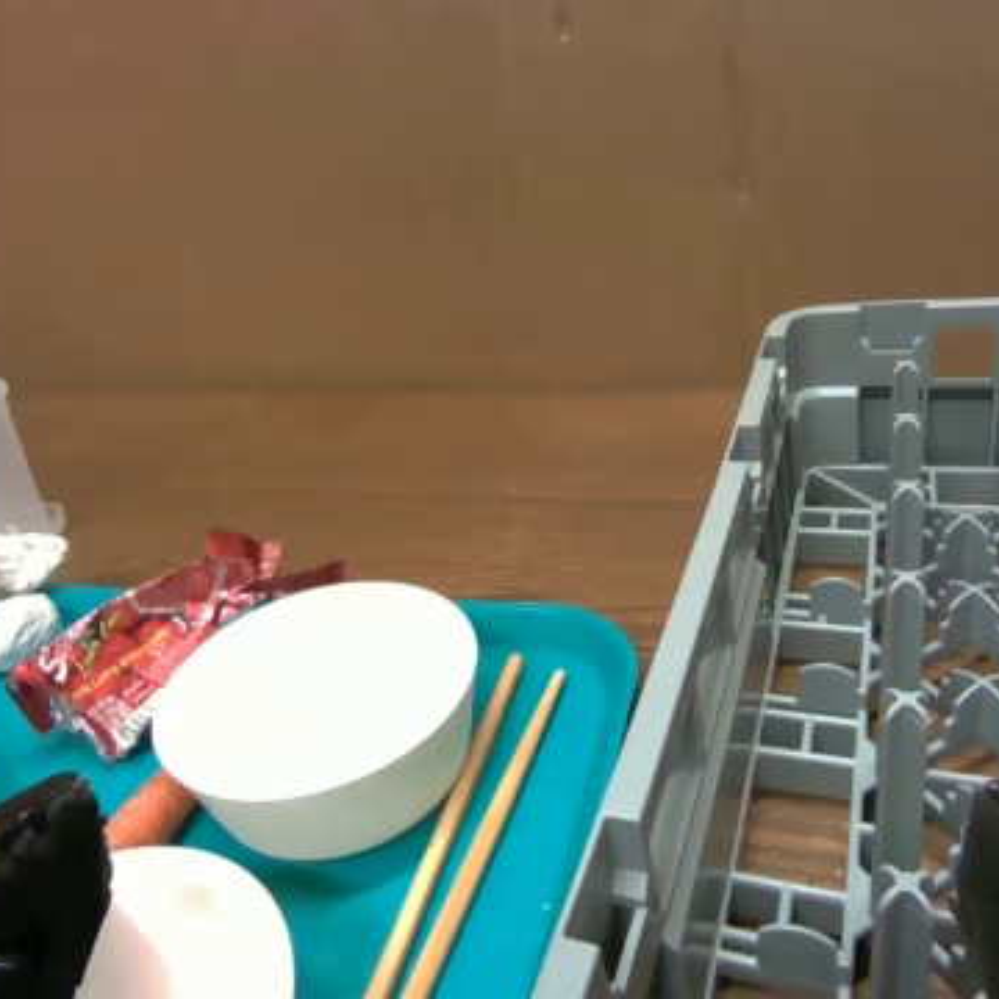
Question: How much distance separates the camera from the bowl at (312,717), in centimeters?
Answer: 32.9 centimeters

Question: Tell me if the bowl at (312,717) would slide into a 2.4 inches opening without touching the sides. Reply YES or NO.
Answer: NO

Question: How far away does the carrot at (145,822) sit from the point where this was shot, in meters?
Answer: 0.319 meters

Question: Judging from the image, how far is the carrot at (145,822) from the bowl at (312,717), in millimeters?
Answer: 68 millimeters

